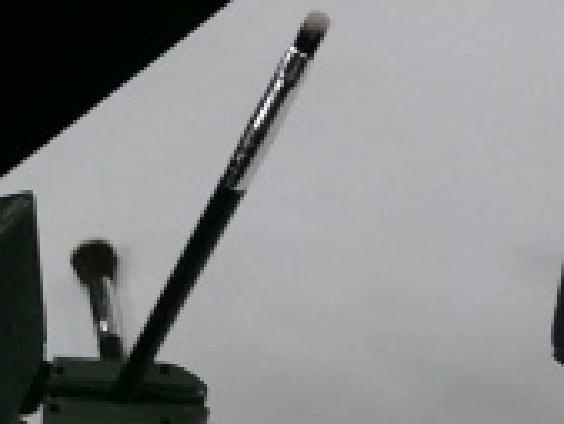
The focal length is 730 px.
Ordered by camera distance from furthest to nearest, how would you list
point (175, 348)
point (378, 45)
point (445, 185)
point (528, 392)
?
1. point (378, 45)
2. point (445, 185)
3. point (175, 348)
4. point (528, 392)

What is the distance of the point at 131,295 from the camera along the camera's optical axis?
37.0 cm

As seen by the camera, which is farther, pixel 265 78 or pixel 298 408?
pixel 265 78

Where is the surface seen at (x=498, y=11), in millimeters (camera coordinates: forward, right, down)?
(462, 136, -127)

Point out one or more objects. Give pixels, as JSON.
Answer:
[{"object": "thin brush", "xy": [221, 198]}]

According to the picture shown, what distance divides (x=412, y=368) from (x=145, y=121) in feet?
0.981

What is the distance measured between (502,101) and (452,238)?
103 millimetres

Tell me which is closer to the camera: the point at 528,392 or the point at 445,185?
the point at 528,392

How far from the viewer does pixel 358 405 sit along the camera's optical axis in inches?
10.88

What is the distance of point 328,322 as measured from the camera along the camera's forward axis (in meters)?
0.313

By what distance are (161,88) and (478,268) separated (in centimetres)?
31.4

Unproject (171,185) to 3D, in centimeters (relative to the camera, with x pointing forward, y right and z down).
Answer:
(43.5, -6.7, -1.6)

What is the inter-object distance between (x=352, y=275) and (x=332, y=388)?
0.060 meters

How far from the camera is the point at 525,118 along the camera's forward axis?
37.4cm

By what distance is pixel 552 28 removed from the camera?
16.78 inches

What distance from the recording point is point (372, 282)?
0.322m

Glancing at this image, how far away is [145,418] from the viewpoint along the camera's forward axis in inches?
6.83

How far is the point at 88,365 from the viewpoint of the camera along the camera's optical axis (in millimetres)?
184
